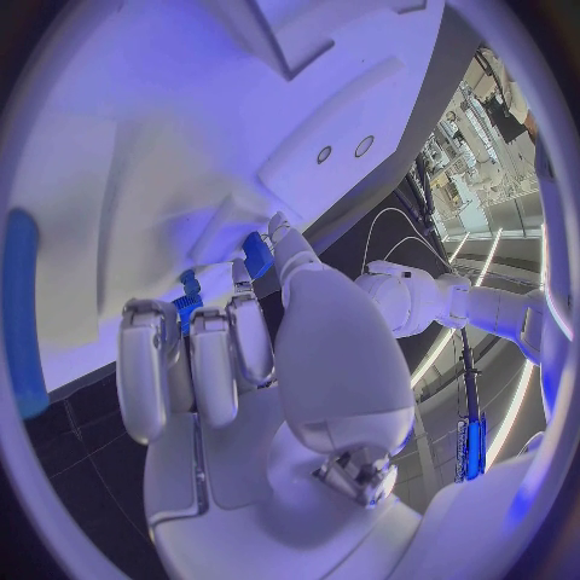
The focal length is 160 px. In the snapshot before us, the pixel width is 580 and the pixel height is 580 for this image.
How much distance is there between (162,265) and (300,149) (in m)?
0.107

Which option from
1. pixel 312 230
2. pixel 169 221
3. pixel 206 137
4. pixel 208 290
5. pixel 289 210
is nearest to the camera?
pixel 206 137

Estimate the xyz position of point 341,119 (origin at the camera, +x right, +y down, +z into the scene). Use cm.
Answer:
(3.4, -8.2, 7.4)

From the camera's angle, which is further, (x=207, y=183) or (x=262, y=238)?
(x=262, y=238)

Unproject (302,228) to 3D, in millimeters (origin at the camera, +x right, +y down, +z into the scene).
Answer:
(25, -68, 224)

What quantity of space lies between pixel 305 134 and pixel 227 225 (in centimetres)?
6.8

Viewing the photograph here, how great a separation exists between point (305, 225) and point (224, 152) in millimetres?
164

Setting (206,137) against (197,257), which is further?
(197,257)

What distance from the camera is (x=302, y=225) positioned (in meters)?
0.209

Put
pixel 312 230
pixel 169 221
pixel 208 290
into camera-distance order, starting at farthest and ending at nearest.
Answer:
pixel 312 230 > pixel 208 290 > pixel 169 221

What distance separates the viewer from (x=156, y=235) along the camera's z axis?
7.0 centimetres

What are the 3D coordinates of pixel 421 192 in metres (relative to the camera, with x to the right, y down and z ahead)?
(0.574, -0.327, 0.501)

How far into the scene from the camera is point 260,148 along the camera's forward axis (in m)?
0.073

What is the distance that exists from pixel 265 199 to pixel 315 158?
44mm

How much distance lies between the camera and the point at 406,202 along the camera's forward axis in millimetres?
533

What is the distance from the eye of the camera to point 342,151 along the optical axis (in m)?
0.107

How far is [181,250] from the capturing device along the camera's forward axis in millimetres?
98

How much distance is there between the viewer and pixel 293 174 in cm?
10.0

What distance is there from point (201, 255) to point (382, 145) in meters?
0.203

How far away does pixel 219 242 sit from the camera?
0.372 ft

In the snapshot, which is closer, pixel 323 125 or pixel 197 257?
pixel 323 125

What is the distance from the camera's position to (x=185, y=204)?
0.071m

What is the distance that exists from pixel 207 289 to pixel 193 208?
122 mm
